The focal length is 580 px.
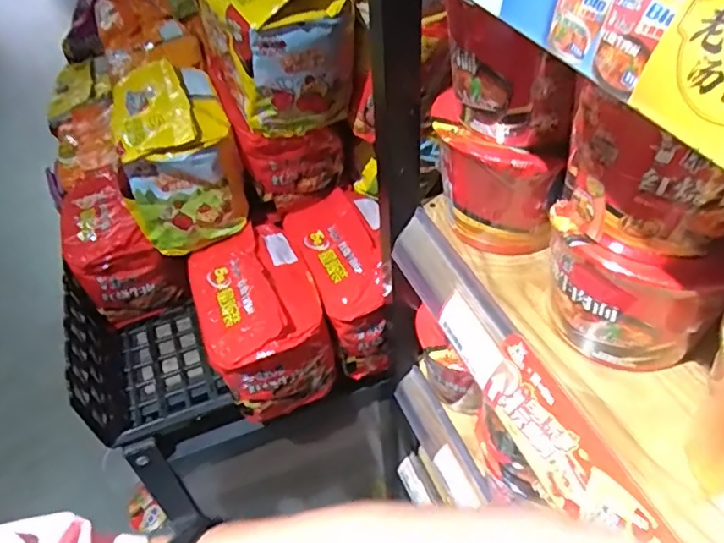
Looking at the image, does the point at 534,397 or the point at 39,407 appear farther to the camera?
the point at 39,407

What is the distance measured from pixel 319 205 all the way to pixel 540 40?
20.46 inches

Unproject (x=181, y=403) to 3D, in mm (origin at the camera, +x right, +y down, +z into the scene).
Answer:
(-229, 168, 731)

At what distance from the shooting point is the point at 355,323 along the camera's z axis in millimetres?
664

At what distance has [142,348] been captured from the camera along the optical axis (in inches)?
31.07

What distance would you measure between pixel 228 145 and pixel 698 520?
53.7 centimetres

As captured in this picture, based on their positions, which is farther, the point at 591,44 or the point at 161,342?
the point at 161,342

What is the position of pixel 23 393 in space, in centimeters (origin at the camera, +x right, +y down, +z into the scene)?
(-105.5, 38.1, 179.0)

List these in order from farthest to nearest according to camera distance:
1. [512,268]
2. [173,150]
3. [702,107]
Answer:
[173,150] → [512,268] → [702,107]

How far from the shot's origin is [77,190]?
81.3 cm

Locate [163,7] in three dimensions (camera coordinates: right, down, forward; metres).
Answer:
(-0.280, -0.372, 0.813)

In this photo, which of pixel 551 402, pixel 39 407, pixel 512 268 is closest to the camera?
pixel 551 402

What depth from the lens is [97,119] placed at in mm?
890

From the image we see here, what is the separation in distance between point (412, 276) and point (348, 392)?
29.3 cm

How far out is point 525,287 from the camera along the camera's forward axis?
46.6 cm

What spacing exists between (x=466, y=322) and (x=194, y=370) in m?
0.428

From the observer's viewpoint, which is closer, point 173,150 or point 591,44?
point 591,44

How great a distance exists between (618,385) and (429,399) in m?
0.320

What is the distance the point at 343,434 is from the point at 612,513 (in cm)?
53.8

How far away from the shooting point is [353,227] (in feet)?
2.354

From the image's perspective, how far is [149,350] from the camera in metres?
0.783

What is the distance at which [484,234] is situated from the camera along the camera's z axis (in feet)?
1.600

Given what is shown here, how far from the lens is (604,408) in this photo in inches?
15.16
